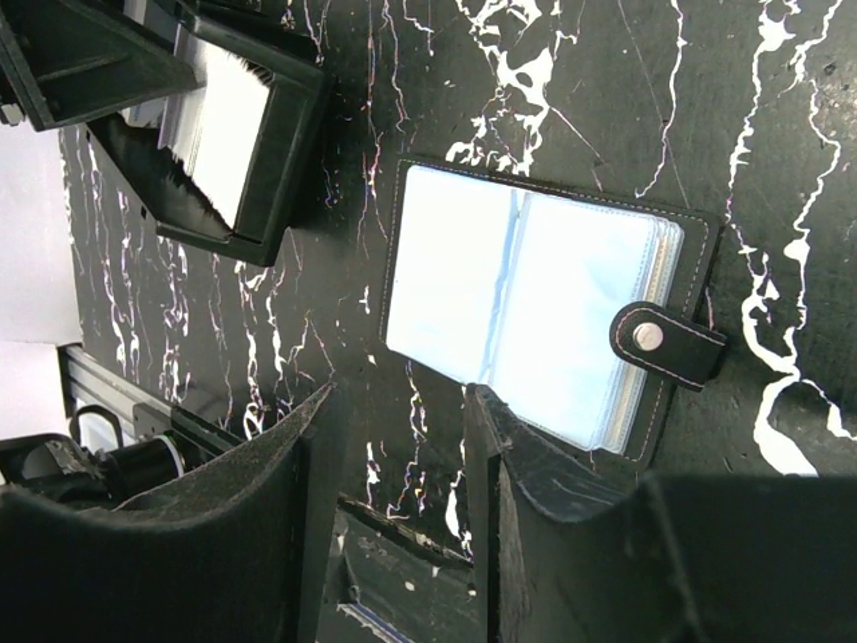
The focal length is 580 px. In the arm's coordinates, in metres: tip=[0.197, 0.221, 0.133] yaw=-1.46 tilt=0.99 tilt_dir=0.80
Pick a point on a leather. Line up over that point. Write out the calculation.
Leather: at (680, 361)
Spot straight below the gripper: (601, 337)
Error right in the picture ≈ 0.033 m
Error up in the picture ≈ -0.004 m
Picture right, in the arm's axes = (cos(yaw), sin(yaw)) = (cos(-1.46), sin(-1.46)) = (0.111, -0.994)
Picture up, in the arm's axes = (-sin(yaw), cos(yaw)) = (0.994, 0.111)
Move = error right · picture right + error up · picture up = 0.033 · (0.111, -0.994) + (-0.004) · (0.994, 0.111) = (0.000, -0.033) m
Goal = tip + move = (0.197, 0.221) + (0.000, -0.033) = (0.197, 0.188) m
Length of the move = √(0.000² + (-0.033)²) = 0.033 m
Lined up to begin with (within 0.02 m)? 0.033 ≥ 0.02, so no
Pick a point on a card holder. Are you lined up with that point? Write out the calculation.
Card holder: at (524, 257)
Spot straight below the gripper: (601, 337)
Error right in the picture ≈ -0.037 m
Error up in the picture ≈ 0.029 m
Picture right, in the arm's axes = (cos(yaw), sin(yaw)) = (cos(-1.46), sin(-1.46)) = (0.111, -0.994)
Picture up, in the arm's axes = (-sin(yaw), cos(yaw)) = (0.994, 0.111)
Move = error right · picture right + error up · picture up = -0.037 · (0.111, -0.994) + 0.029 · (0.994, 0.111) = (0.025, 0.040) m
Goal = tip + move = (0.197, 0.221) + (0.025, 0.040) = (0.222, 0.261) m
Length of the move = √(0.025² + 0.040²) = 0.047 m
Lined up (within 0.02 m)? 0.047 ≥ 0.02, so no
